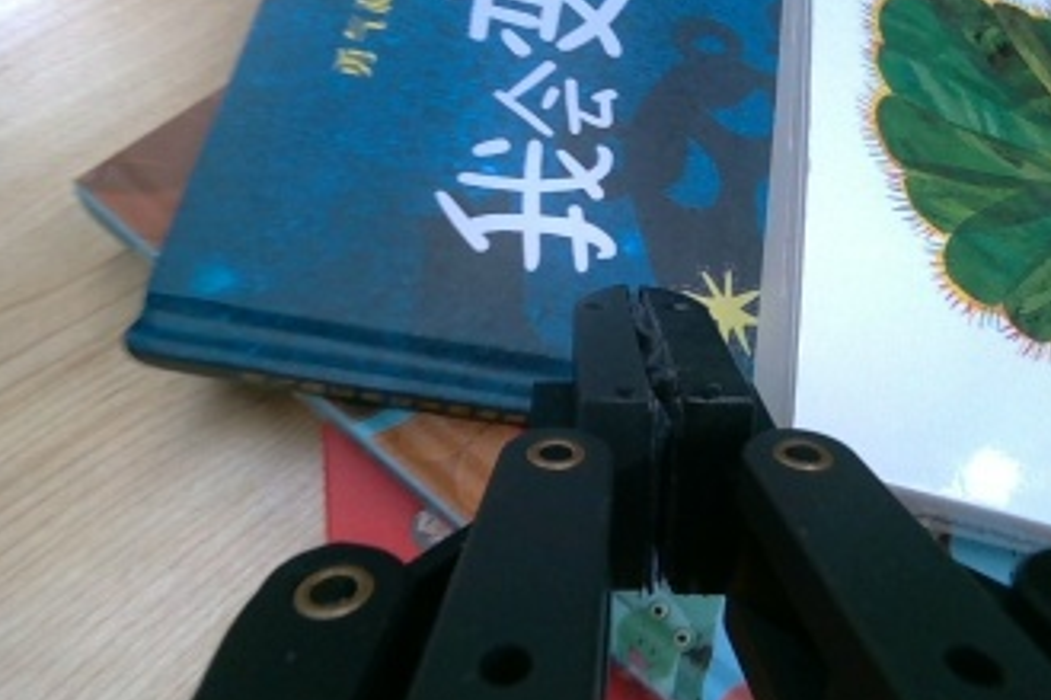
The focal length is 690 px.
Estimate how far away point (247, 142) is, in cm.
12.7
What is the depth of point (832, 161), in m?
0.130
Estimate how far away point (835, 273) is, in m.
0.119
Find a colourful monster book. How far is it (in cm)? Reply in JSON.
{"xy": [487, 151], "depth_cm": 13.6}
